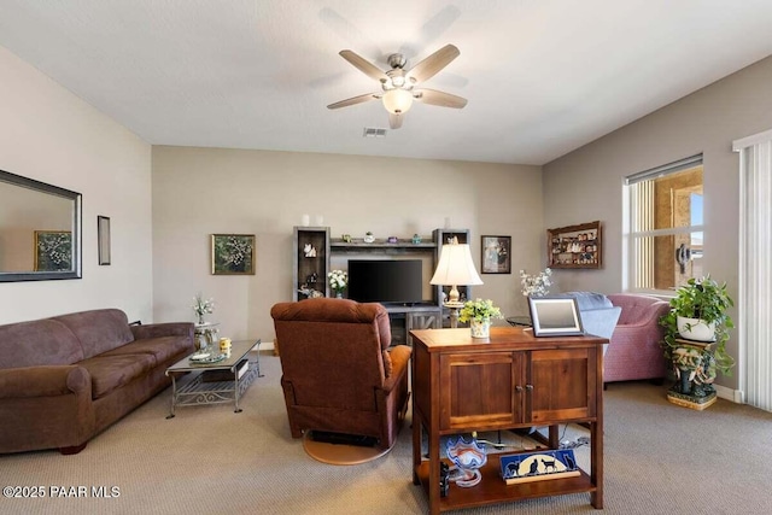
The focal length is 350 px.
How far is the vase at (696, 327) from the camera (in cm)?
308.4
